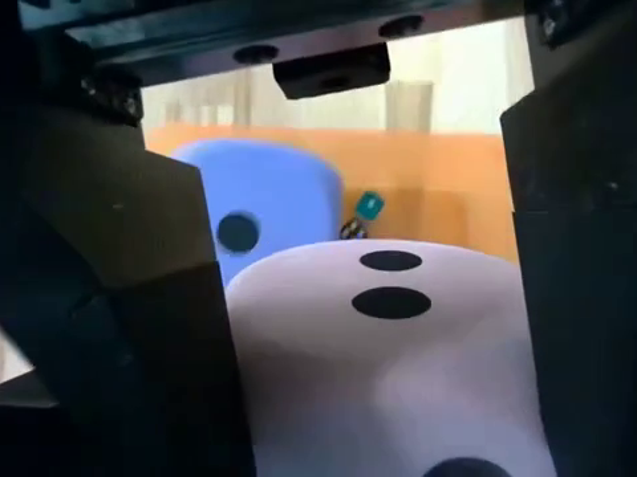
<question>How should I move — left/right, up/down — so the gripper aims at the purple die located at (263, 199)? [millimeters] Reply in plain English.</question>
<answer>It needs 44 mm to the left and 7 mm up.</answer>
<question>Along the tool's pointing axis, how far past the tip is the purple die located at (263, 199)? [millimeters] Reply in plain English.</question>
<answer>91 mm.</answer>
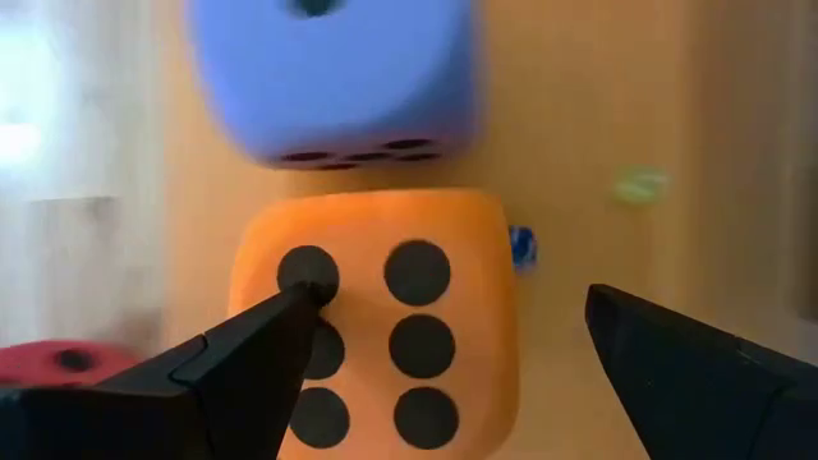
<question>How should I move — left/right, up/down — so the gripper aims at the orange die located at (382, 334)? [millimeters] Reply in plain English.</question>
<answer>It needs 17 mm to the left and 3 mm down.</answer>
